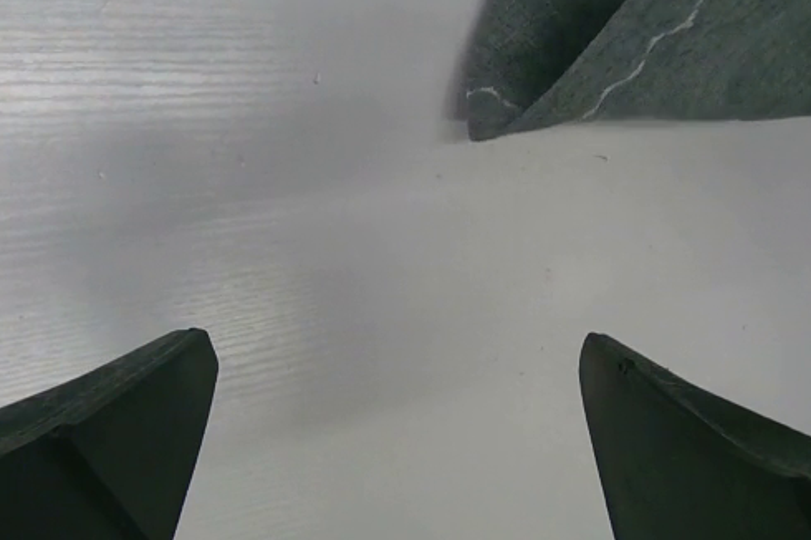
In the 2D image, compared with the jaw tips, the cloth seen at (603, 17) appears higher.
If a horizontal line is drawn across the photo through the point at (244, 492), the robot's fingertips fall above it.
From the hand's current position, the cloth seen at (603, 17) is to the right.
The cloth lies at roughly 292 millimetres from the camera.
